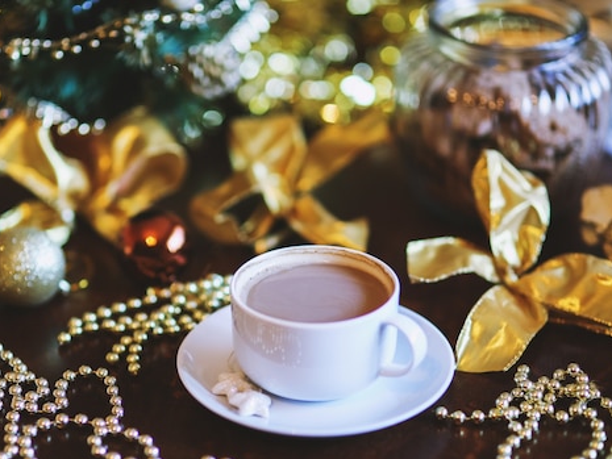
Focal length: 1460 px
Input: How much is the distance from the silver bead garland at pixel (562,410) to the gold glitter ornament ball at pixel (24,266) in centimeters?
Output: 34.2
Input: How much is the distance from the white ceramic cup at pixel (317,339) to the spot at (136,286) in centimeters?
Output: 22.1
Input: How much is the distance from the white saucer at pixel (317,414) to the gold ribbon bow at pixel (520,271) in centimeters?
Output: 20.4
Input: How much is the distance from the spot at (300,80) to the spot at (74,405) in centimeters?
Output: 41.9
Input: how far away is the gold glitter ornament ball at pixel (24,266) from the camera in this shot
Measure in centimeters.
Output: 92.3
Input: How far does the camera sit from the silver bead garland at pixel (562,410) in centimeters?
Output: 83.8
